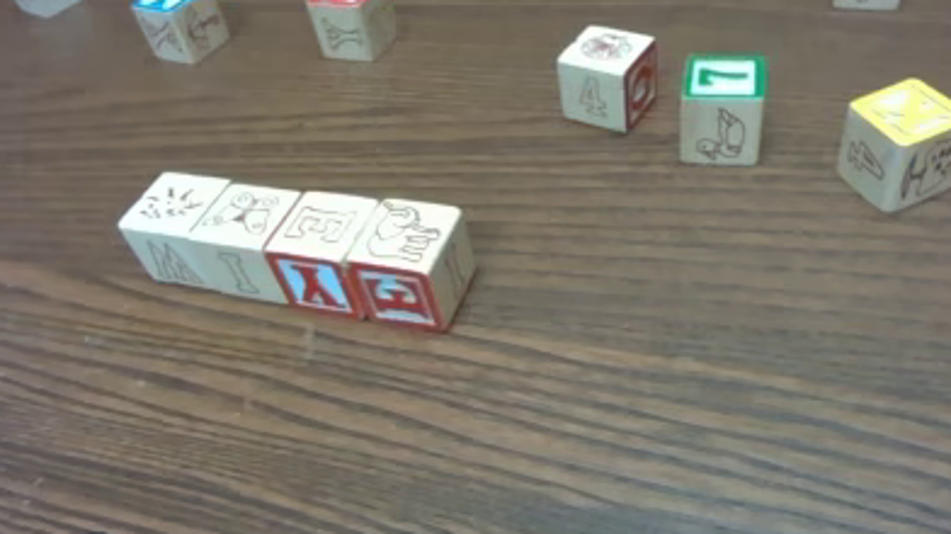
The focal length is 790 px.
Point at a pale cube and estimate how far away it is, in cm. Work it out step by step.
Location: (908, 125)
Endpoints: (880, 206), (924, 83)
Apparent span = sqrt((924 - 880)**2 + (206 - 83)**2) = 131 px
Real span ~ 4.5 cm
Depth = focal length * real span / apparent span = 790 * 4.5 / 131 = 27.1 cm
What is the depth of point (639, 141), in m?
0.320
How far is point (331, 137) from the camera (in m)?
0.348
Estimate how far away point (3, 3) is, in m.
0.494
